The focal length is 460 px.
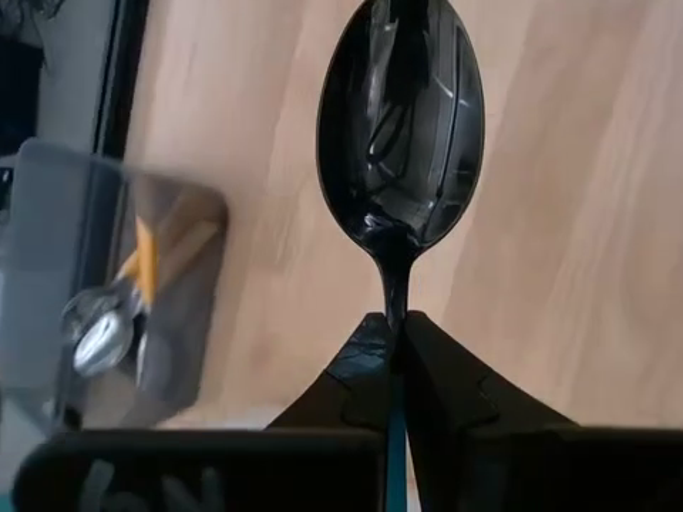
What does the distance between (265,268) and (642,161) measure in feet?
0.721

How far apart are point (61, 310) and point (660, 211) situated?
419 mm

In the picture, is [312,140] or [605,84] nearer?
[605,84]

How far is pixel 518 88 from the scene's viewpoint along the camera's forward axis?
0.738ft

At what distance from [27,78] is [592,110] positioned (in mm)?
2511

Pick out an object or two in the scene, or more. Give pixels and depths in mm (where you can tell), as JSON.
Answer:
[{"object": "shiny black bowl", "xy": [403, 121], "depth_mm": 109}, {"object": "light-blue handle", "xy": [392, 441]}]

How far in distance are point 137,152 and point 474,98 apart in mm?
345

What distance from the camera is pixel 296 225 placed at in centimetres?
29.7

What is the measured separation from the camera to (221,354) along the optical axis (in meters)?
0.333

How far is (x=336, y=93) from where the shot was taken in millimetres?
111

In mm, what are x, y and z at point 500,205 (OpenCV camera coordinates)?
(79, -25, 230)

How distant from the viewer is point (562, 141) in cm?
21.5

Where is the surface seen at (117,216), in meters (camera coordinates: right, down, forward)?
(-0.192, -0.034, 0.395)

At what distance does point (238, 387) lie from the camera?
32.3cm

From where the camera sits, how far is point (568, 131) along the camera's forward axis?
0.701 feet

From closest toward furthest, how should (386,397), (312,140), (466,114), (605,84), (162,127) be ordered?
(386,397) < (466,114) < (605,84) < (312,140) < (162,127)

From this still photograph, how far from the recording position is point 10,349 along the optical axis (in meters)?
0.358

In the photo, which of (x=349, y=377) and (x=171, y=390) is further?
(x=171, y=390)
